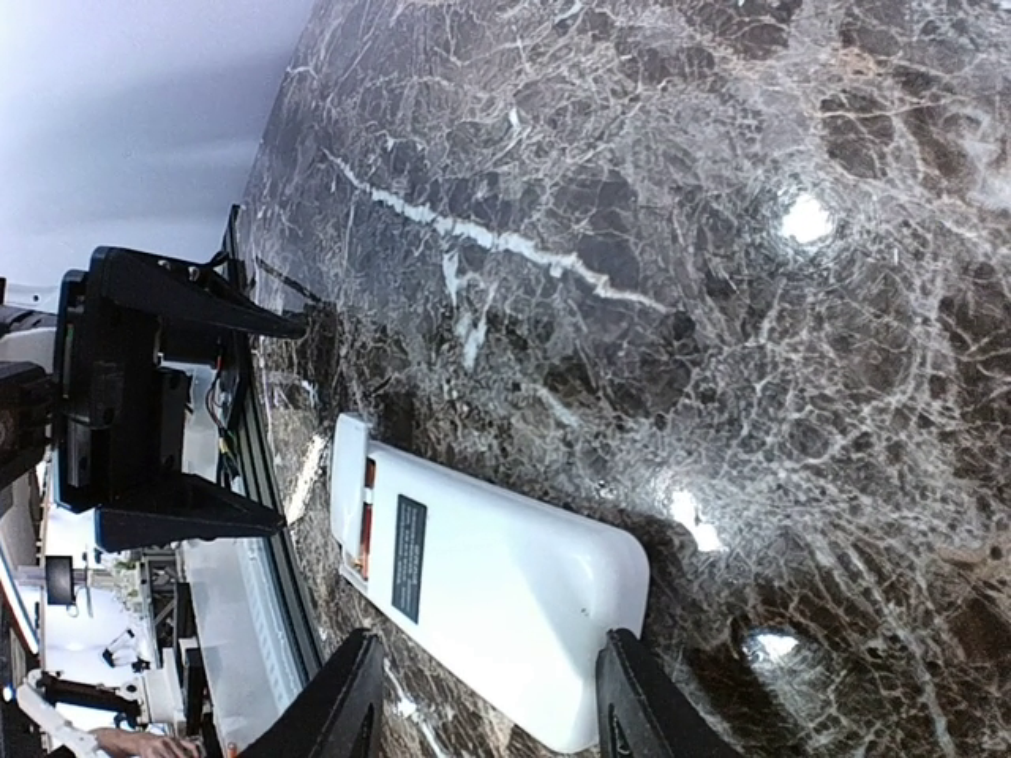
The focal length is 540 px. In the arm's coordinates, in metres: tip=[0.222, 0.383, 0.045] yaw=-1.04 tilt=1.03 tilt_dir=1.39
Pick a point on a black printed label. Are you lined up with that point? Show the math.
Black printed label: pixel (408, 556)
Spot straight below the gripper: (556, 636)
Error right in the image ≈ -0.062 m
Error up in the image ≈ 0.009 m
Image right, in the arm's axes = (cos(yaw), sin(yaw)) = (cos(-1.04), sin(-1.04)) = (0.506, -0.862)
Image up, in the arm's axes = (-sin(yaw), cos(yaw)) = (0.862, 0.506)
Move = error right · image right + error up · image up = -0.062 · (0.506, -0.862) + 0.009 · (0.862, 0.506) = (-0.024, 0.058) m
Goal = tip + move = (0.222, 0.383) + (-0.024, 0.058) = (0.198, 0.441) m
Distance to move = √((-0.024)² + 0.058²) = 0.063 m
Lined up (within 0.02 m)? 0.063 ≥ 0.02, so no
